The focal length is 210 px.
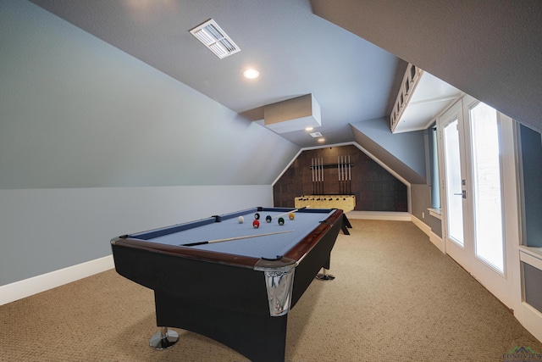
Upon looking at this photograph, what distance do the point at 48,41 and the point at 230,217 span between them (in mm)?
2080

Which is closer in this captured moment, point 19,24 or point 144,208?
point 19,24

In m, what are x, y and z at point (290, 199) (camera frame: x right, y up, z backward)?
(0.65, -0.61, -6.96)

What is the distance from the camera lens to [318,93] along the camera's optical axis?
2926 millimetres

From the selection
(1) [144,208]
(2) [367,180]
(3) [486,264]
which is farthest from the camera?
(2) [367,180]

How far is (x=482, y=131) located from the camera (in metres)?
2.04

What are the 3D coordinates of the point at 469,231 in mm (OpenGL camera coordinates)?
(2183, -559, -2336)

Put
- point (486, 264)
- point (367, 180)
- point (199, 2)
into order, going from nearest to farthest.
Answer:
point (199, 2) → point (486, 264) → point (367, 180)

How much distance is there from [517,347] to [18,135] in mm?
4029

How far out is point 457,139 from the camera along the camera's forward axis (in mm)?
2770

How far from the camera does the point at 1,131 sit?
1.77m

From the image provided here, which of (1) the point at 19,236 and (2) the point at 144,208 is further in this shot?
(2) the point at 144,208

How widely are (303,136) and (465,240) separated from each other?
3694mm

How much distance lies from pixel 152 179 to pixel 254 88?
84.7 inches

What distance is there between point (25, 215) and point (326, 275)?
3260 millimetres

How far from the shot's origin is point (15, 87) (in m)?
1.65

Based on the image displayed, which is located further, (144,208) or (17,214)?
(144,208)

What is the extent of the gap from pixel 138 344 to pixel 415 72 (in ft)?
10.5

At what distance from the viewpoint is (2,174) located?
2000 mm

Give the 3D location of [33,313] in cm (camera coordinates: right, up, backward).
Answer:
(-205, -114, -183)

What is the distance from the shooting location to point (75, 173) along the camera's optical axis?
2.46 m

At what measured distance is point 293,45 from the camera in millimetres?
1894

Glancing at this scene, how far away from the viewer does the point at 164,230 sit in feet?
5.52
